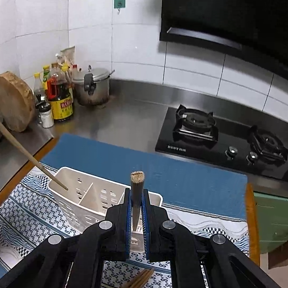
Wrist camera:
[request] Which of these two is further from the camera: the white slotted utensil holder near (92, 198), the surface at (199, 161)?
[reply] I think the surface at (199, 161).
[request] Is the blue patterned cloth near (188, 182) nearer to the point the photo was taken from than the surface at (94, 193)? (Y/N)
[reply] N
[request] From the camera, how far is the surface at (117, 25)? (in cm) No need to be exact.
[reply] 76 cm, roughly.
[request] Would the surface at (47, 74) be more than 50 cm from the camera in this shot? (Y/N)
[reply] Y
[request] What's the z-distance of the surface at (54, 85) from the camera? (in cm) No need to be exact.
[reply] Around 63 cm.
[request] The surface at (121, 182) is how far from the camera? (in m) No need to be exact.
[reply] The camera is 0.44 m from the surface at (121, 182).
